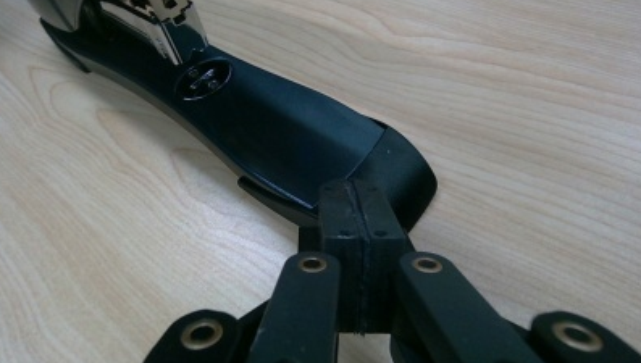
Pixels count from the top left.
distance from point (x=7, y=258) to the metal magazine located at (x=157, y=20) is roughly 11.0 centimetres
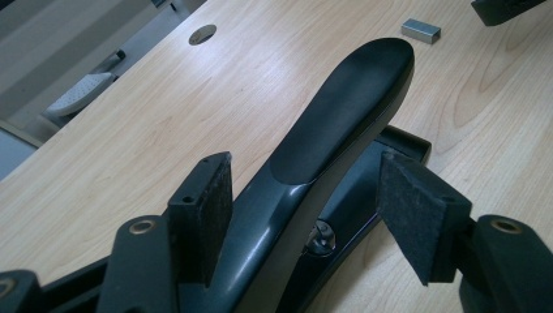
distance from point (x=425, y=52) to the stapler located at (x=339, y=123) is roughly 19.3 centimetres
